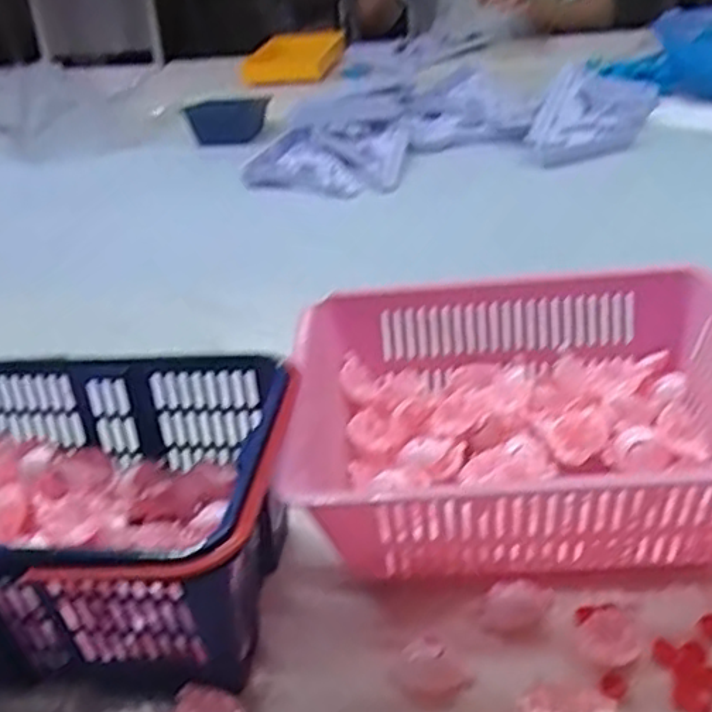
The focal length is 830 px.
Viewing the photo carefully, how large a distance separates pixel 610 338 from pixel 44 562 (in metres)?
0.377

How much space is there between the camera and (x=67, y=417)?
19.78 inches

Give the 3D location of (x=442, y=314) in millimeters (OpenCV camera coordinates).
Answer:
(58, -28, 556)

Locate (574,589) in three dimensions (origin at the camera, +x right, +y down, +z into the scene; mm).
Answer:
(117, 126, 441)

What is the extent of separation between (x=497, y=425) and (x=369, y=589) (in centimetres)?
13.5

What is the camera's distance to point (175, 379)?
0.480m

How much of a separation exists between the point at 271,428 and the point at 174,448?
115mm

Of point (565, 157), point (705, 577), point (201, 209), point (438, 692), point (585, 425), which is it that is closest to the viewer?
point (438, 692)

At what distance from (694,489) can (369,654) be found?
0.595 feet

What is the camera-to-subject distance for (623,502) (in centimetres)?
39.2

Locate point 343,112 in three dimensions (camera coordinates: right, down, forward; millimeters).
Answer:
(-16, -336, 1159)

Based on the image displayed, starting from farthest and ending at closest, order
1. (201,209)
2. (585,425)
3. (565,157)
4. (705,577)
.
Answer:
(201,209) → (565,157) → (585,425) → (705,577)

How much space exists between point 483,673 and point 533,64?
132.4cm

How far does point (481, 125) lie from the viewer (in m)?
1.078

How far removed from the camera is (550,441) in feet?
1.669

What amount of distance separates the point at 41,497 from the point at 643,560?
327mm

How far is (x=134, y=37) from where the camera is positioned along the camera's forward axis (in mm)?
2292

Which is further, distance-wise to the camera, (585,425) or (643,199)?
(643,199)

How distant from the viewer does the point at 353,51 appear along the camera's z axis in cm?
153.0

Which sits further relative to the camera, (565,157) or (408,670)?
(565,157)

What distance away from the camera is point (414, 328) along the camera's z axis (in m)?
0.559

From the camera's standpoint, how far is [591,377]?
550mm

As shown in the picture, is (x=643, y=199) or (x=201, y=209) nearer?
(x=643, y=199)
